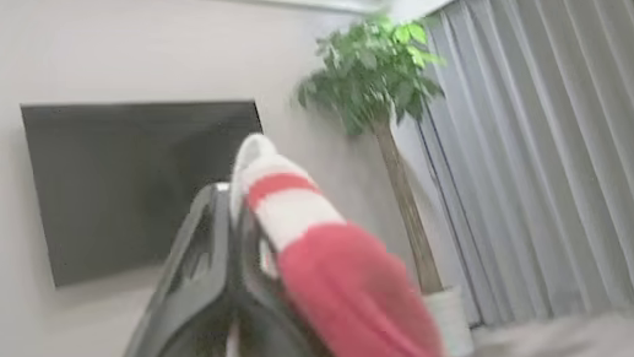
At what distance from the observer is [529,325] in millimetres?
3724

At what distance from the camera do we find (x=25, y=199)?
2218mm

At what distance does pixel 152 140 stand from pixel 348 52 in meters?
1.287

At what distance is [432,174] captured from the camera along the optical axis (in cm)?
401.9

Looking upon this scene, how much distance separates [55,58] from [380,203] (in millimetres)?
1979

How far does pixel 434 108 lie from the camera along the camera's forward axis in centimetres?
394.8

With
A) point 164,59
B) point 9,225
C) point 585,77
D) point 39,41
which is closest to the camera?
point 9,225

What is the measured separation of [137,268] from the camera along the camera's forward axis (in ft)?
7.793

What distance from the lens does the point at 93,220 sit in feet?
7.553

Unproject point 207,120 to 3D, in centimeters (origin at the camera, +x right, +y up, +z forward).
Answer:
(-51.7, 27.2, 282.1)

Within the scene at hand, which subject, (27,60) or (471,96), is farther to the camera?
(471,96)

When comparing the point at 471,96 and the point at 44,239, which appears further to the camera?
the point at 471,96

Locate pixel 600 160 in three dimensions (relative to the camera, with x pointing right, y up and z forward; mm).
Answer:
(1464, 100, 3389)

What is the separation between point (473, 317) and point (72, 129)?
107.99 inches

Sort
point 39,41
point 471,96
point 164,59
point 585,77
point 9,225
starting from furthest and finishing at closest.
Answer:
point 471,96 → point 585,77 → point 164,59 → point 39,41 → point 9,225

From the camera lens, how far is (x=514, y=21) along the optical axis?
3.572m

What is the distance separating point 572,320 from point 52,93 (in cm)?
298.5

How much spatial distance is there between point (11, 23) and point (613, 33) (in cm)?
291.3

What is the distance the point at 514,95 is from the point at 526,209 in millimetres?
657

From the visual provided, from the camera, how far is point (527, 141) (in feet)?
11.863

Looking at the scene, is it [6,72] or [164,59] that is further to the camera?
[164,59]

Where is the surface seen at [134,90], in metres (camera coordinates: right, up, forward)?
(-0.836, 0.404, 2.682)

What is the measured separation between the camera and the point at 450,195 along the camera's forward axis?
396.2cm
